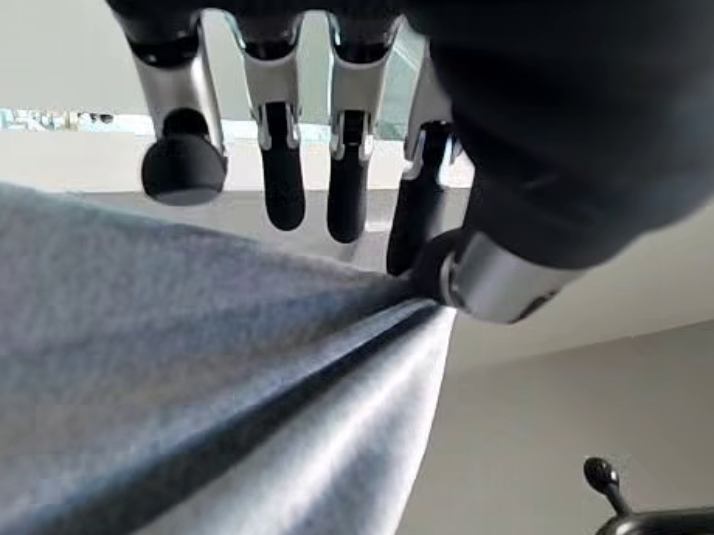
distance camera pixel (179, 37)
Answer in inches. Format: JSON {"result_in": 4.1}
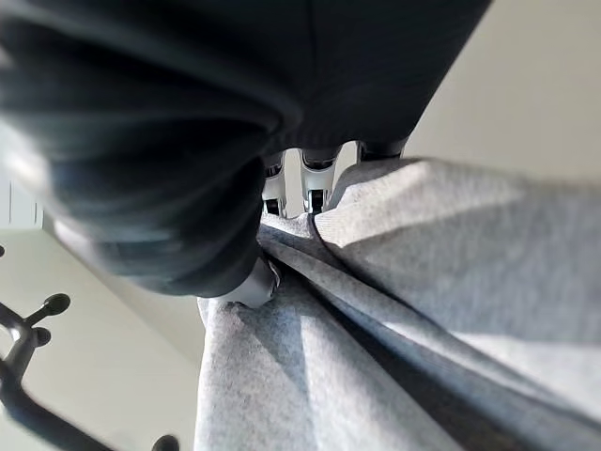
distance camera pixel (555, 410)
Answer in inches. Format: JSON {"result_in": 2.6}
